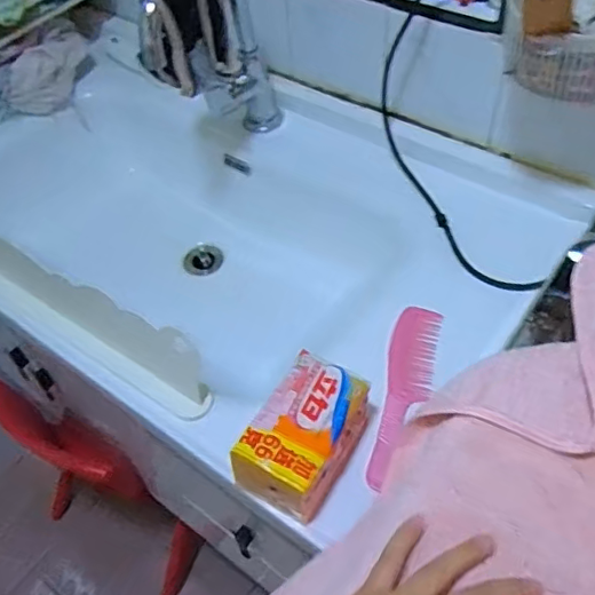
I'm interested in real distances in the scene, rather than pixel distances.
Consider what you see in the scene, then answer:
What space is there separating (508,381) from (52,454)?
2.949ft

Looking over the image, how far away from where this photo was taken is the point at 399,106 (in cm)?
79.1

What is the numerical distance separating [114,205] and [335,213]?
346mm

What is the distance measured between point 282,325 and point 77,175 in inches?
15.23

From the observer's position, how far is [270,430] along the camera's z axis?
51.2 cm

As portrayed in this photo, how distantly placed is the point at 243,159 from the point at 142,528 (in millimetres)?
803

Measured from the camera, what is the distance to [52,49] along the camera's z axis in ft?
3.005

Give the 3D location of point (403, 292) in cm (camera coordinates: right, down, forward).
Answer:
(13.1, -0.6, 79.1)

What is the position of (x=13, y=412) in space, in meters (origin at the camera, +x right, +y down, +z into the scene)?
(-0.487, 0.197, 1.091)

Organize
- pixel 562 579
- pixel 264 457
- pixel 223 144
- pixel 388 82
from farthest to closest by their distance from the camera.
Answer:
pixel 223 144
pixel 388 82
pixel 264 457
pixel 562 579

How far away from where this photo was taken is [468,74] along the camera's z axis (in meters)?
0.724

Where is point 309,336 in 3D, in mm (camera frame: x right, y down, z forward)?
(16, 51, 831)

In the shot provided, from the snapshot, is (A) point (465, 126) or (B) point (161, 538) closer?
(A) point (465, 126)

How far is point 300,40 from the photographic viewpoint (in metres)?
0.847

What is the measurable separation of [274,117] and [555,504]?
2.062 ft

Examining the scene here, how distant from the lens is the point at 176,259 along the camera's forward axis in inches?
36.10

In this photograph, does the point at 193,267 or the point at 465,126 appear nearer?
the point at 465,126

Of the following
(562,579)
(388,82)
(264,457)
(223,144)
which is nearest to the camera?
(562,579)

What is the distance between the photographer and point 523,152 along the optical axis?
74.4 centimetres

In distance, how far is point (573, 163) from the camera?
712 mm

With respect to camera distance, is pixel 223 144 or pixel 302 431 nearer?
pixel 302 431

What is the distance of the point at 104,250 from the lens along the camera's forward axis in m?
0.916

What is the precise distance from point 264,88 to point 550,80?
1.278ft
